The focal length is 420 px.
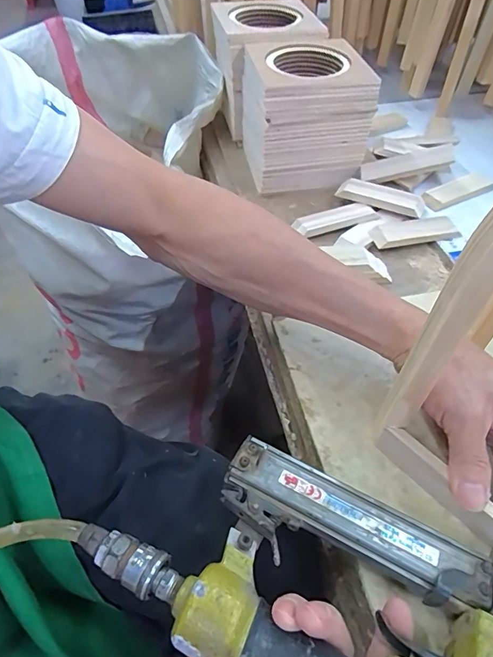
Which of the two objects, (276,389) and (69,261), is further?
(69,261)

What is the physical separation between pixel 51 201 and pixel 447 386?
0.918 feet

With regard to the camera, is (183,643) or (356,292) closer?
(183,643)

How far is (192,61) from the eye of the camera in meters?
0.66

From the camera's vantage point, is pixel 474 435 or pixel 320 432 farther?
pixel 320 432

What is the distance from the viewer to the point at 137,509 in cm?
27.7

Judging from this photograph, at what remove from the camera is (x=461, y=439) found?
9.79 inches

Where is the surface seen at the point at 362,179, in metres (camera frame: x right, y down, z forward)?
(0.137, -0.175, 0.509)

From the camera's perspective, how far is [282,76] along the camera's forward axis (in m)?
0.47

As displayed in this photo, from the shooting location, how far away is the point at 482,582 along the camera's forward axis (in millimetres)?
224

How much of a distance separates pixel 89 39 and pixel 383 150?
17.14 inches

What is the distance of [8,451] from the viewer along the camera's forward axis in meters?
0.30

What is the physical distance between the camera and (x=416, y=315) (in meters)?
0.28

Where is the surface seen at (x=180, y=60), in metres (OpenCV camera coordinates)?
(-0.102, -0.414, 0.673)

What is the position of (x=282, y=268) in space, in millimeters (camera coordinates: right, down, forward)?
(25, -42, 300)

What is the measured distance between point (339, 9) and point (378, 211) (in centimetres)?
49.7

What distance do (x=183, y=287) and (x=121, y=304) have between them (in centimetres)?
9.2

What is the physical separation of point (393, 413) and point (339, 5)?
775 millimetres

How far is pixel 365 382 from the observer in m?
0.34

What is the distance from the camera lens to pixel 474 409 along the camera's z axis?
246 mm

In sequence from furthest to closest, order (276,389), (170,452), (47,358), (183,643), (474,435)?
(47,358) > (276,389) > (170,452) > (474,435) > (183,643)

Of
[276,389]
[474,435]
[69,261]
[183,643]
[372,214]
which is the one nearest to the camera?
[183,643]

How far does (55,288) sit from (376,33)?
0.70m
